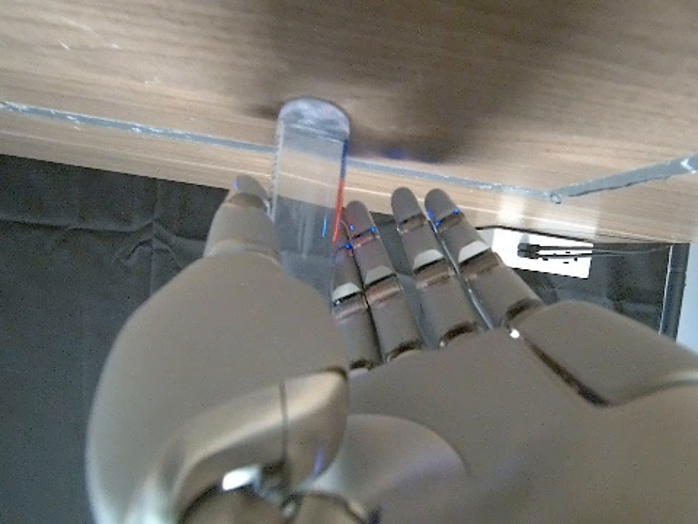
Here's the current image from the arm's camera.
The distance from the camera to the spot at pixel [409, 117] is 0.12 meters.
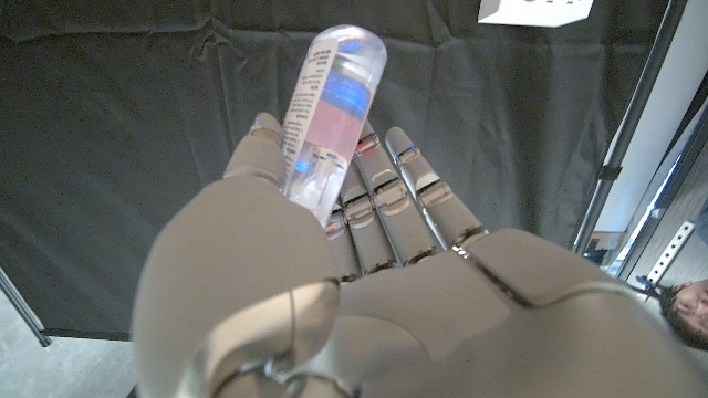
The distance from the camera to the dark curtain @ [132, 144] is 0.53 meters.
